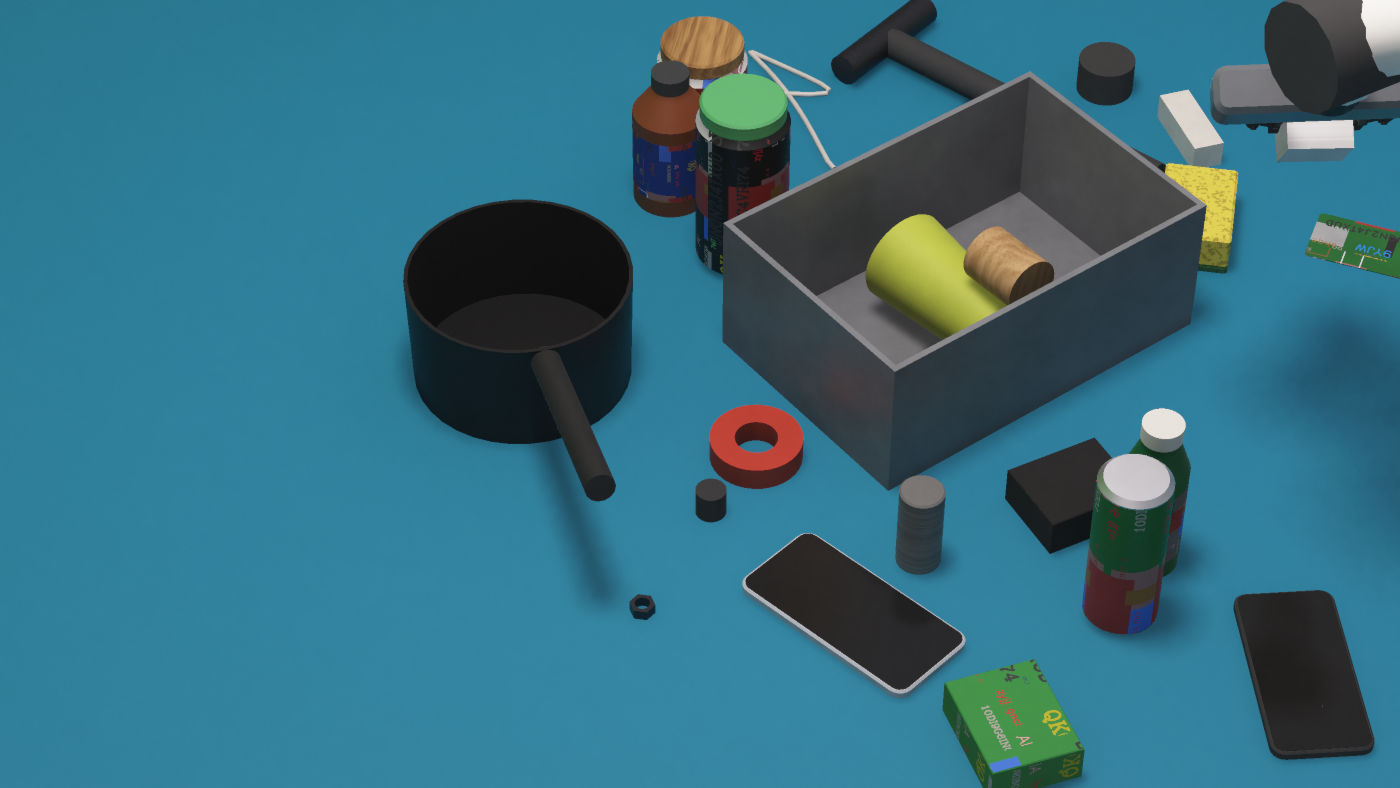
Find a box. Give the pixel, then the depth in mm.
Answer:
[1013, 728], 2251 mm

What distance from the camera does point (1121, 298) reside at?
2.50m

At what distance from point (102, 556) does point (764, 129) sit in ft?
1.91

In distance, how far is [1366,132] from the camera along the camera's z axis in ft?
9.02

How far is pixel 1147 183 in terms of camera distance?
2.54 meters

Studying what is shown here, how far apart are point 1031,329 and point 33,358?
2.481 ft

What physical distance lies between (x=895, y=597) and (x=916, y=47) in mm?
606

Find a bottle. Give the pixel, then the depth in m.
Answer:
[665, 142], 2.620 m

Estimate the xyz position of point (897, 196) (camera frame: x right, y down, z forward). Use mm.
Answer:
(152, -152, 2593)

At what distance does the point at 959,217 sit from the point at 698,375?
0.27 m

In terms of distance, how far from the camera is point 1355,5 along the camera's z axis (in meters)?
2.10

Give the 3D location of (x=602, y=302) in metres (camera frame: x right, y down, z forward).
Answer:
(-0.075, -0.070, 2.573)

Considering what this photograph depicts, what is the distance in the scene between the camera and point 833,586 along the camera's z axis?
2.37 meters

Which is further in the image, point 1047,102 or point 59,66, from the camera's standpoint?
point 59,66

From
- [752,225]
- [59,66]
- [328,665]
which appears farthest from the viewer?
[59,66]

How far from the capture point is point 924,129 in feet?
8.42

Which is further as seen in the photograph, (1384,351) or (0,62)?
(0,62)

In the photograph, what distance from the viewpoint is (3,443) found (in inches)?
97.98

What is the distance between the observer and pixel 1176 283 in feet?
8.32
